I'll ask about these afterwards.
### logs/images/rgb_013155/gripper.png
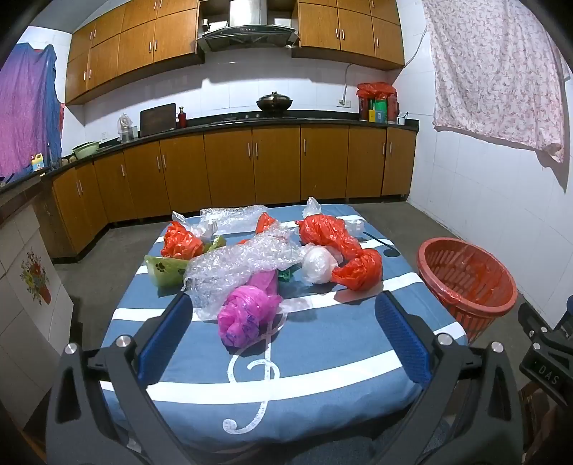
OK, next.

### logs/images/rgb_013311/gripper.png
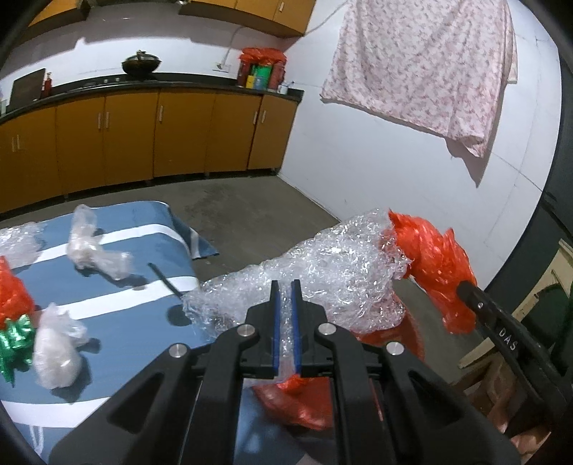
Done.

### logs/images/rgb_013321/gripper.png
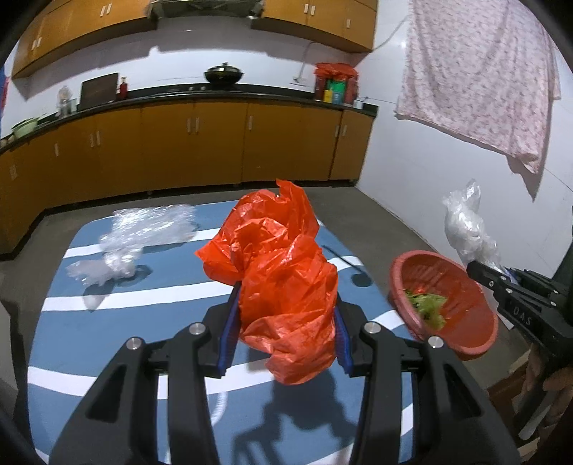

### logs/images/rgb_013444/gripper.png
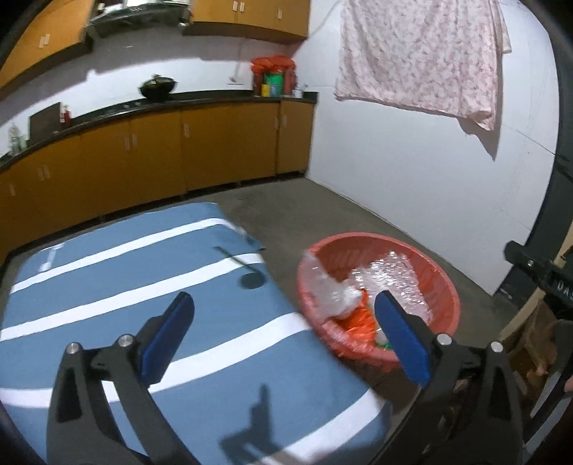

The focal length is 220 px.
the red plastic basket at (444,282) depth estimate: 0.3m.
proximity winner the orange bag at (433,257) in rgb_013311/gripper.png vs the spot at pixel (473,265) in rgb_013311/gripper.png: The orange bag at (433,257) in rgb_013311/gripper.png.
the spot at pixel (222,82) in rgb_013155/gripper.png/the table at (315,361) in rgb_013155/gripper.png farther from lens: The spot at pixel (222,82) in rgb_013155/gripper.png.
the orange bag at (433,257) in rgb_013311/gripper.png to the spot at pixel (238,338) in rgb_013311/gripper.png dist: 0.2m.
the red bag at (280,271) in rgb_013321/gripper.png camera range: 0.1m.
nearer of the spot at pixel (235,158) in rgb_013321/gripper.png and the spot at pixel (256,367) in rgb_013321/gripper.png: The spot at pixel (256,367) in rgb_013321/gripper.png.
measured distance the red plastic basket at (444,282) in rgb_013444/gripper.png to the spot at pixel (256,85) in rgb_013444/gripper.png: 2.2m.
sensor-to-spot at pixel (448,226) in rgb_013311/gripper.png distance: 1.0m.
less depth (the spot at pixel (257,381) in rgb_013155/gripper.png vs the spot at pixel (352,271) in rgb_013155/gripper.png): The spot at pixel (257,381) in rgb_013155/gripper.png.
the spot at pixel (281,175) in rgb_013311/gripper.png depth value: 2.1m.
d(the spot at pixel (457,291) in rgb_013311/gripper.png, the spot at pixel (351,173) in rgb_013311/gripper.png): 1.4m.
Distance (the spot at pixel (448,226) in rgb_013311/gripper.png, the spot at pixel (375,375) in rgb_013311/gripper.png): 1.3m.
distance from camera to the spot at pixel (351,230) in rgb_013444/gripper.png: 1.4m.
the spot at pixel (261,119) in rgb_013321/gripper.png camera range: 1.4m.
